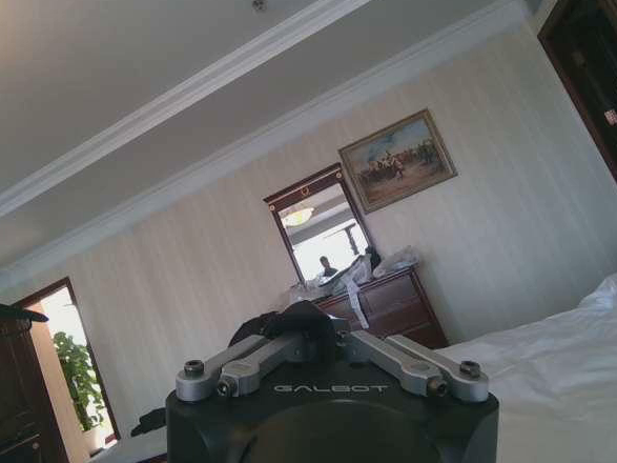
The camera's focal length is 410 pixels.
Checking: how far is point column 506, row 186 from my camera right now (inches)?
126.8
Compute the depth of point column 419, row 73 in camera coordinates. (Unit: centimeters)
341.0
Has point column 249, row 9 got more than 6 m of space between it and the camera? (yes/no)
no
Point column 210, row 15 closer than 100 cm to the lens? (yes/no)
no
